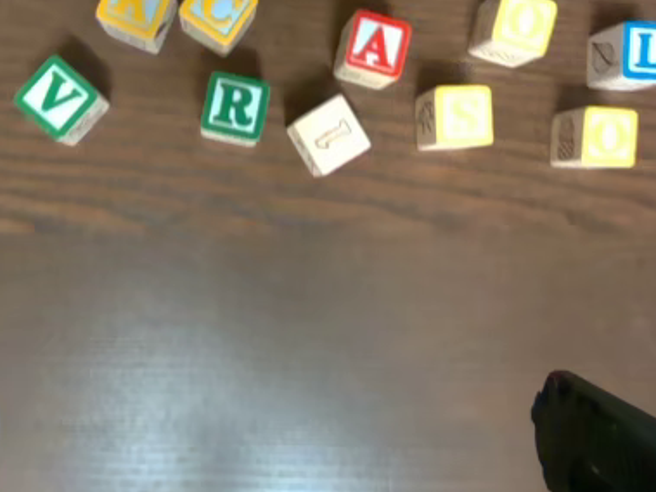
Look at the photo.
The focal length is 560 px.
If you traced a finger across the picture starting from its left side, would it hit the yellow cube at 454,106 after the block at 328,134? Yes
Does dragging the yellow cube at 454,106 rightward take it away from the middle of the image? Yes
